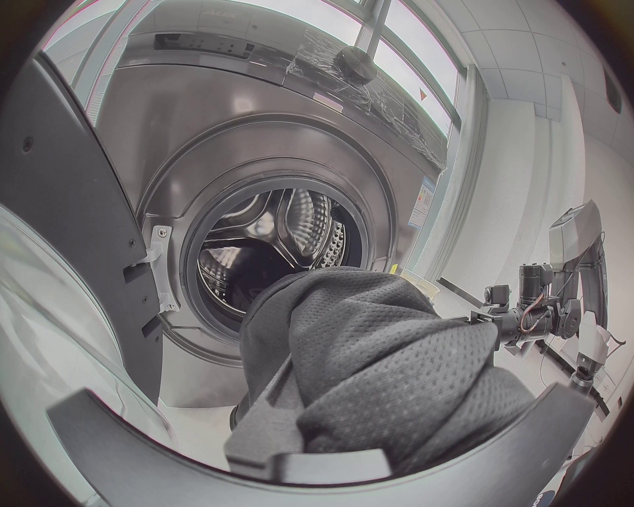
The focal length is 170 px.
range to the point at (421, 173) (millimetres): 292
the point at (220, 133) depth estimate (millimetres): 147
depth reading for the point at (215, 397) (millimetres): 315
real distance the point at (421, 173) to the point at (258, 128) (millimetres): 306
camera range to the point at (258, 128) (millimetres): 161
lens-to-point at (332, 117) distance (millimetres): 182
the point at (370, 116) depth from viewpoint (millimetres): 197
